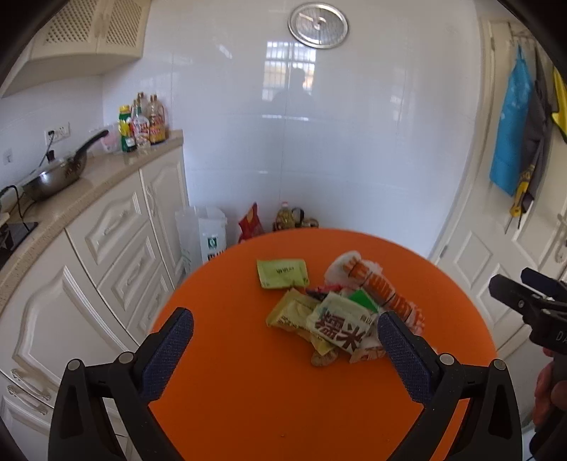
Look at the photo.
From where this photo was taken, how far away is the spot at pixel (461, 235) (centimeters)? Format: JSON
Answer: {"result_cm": 111.1}
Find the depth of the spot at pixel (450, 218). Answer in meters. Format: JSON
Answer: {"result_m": 1.225}
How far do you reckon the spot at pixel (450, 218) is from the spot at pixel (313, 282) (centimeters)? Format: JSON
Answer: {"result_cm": 143.2}
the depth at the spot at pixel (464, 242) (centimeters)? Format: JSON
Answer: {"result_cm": 107.4}
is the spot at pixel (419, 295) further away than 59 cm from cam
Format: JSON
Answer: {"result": false}
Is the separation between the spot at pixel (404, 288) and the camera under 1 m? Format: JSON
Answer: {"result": true}
